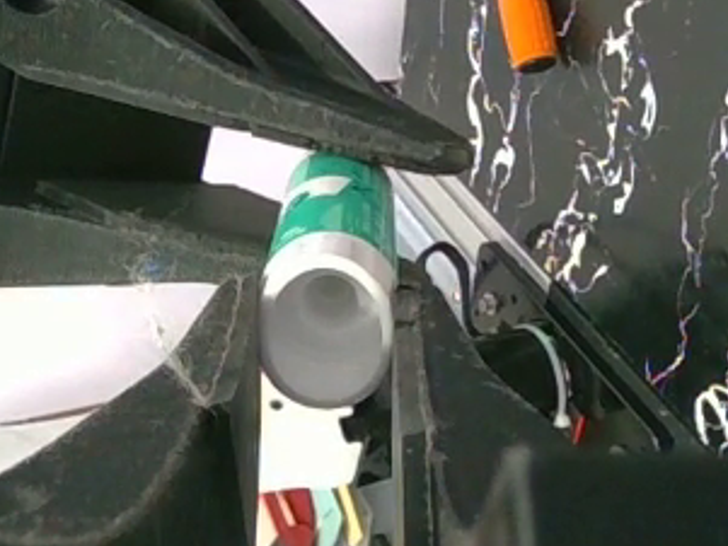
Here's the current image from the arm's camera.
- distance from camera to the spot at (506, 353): 609 mm
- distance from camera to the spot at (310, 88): 186 mm
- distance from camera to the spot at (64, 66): 177 mm
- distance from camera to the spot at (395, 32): 805 mm
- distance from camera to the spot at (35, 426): 875 mm
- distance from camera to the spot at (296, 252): 140 mm
